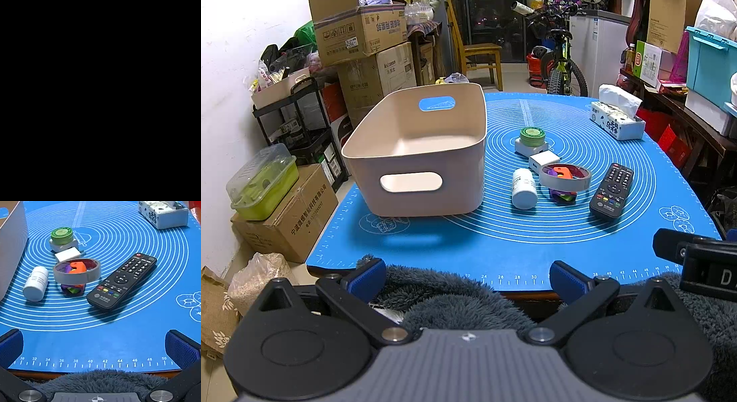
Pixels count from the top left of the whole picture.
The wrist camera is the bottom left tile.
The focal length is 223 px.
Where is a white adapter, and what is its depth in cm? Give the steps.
Position in the image: (68, 254)
Edge pixels: (56, 257), (79, 251)
Apparent size = √((79 − 56)² + (257 − 251)²) = 24 px
Physical size ≈ 4.9 cm
Distance = focal length × physical size ÷ apparent size = 223 × 4.9 ÷ 24 = 45.5 cm
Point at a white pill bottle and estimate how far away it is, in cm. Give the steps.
Position in the image: (36, 283)
Edge pixels: (26, 280), (46, 287)
Apparent size = √((46 − 26)² + (287 − 280)²) = 21 px
Physical size ≈ 3.7 cm
Distance = focal length × physical size ÷ apparent size = 223 × 3.7 ÷ 21 = 39.3 cm
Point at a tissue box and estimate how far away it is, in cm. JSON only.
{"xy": [163, 210], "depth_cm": 50.3}
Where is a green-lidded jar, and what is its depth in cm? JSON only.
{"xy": [62, 236], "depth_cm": 45.3}
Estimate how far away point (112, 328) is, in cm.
31.9
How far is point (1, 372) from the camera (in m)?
0.068
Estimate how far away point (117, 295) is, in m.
0.338
